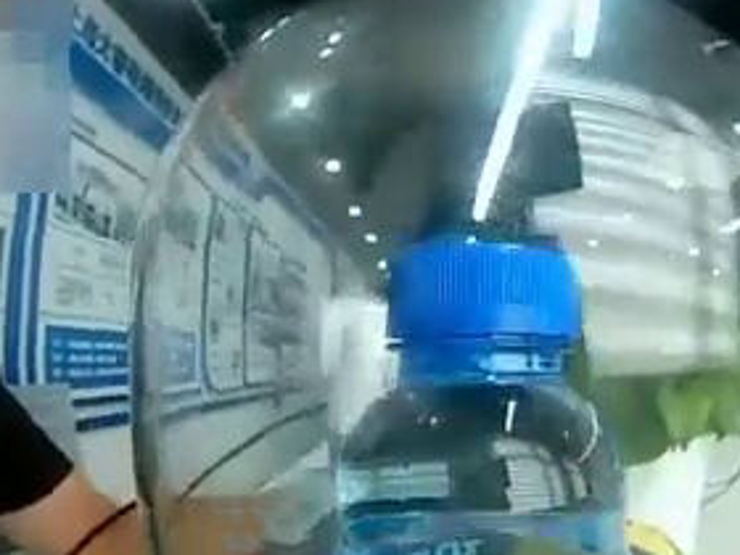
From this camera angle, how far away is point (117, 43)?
232.2 cm

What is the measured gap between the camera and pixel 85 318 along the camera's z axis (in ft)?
7.223

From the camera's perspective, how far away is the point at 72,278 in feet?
6.941

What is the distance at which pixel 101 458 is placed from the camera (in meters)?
1.964

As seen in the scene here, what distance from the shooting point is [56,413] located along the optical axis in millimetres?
1708

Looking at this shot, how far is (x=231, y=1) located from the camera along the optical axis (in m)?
2.867

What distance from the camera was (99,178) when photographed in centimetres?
231.5

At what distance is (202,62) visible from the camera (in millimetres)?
3175

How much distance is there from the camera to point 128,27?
2388mm
